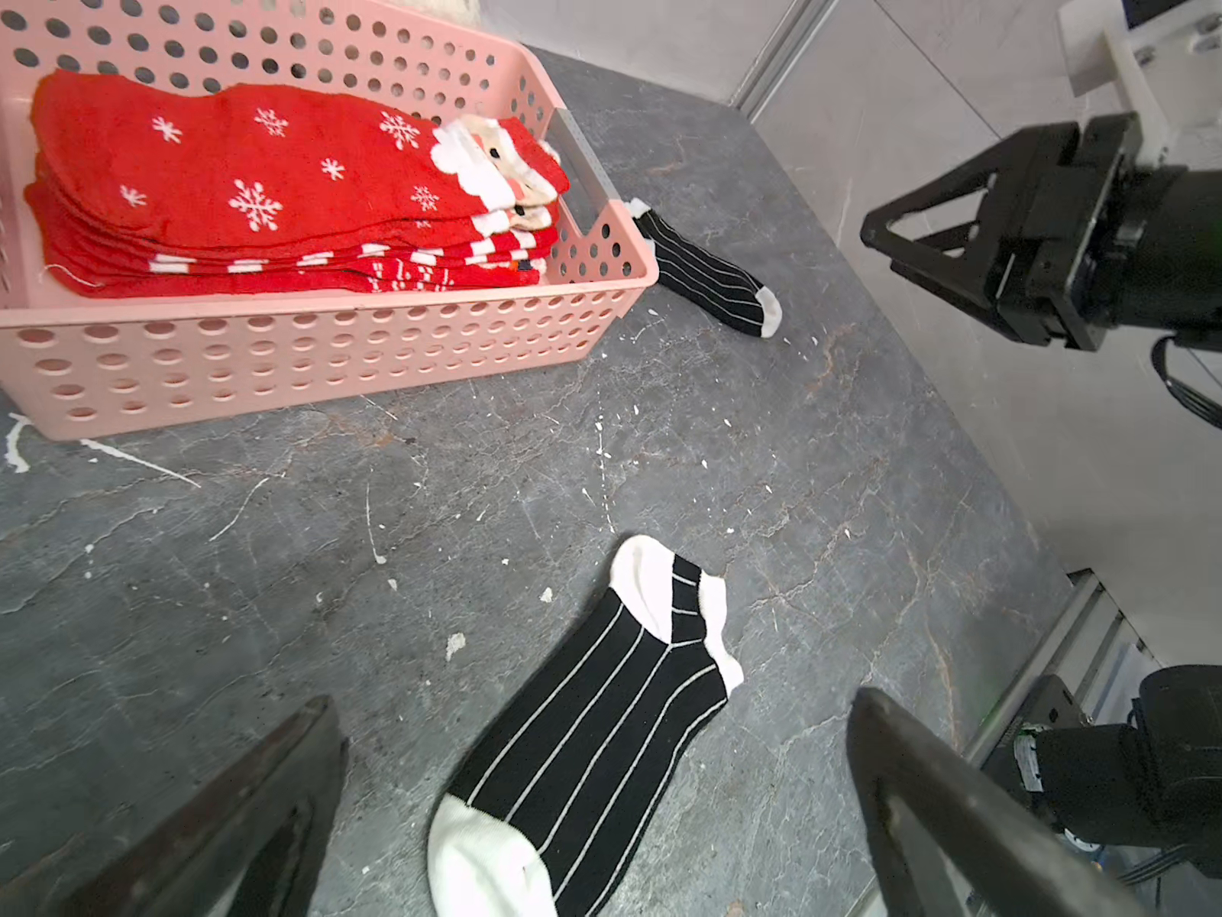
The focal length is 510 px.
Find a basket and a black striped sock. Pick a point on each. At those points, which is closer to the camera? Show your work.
Basket: pixel (101, 367), depth ≈ 17.9 cm
Black striped sock: pixel (564, 778), depth ≈ 22.5 cm
Depths: 17.9 < 22.5
Closer: basket
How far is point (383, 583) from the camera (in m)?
0.236
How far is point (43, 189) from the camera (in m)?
0.230
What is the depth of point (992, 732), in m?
0.373
